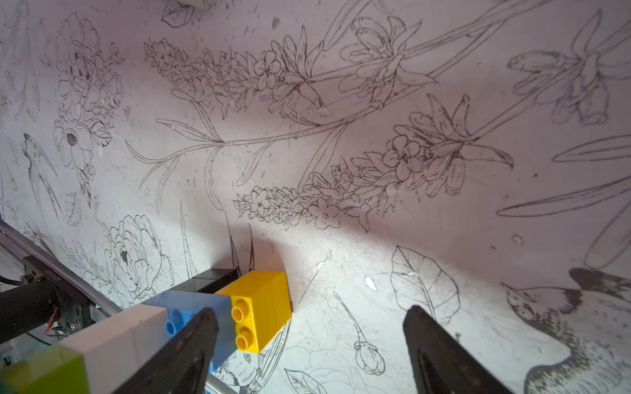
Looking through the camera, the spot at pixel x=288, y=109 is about 0.147m away.
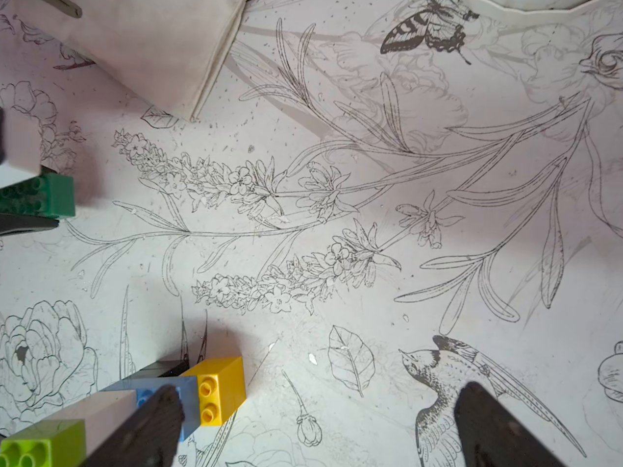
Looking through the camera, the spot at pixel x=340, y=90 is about 0.258m away.
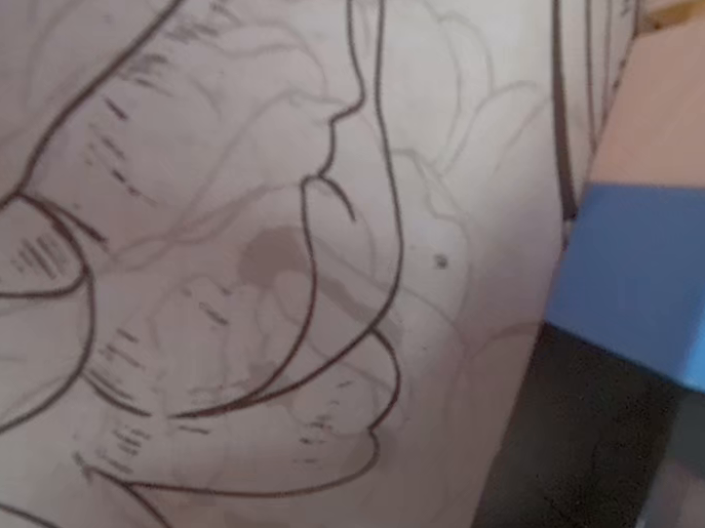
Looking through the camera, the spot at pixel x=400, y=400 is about 0.095m away.
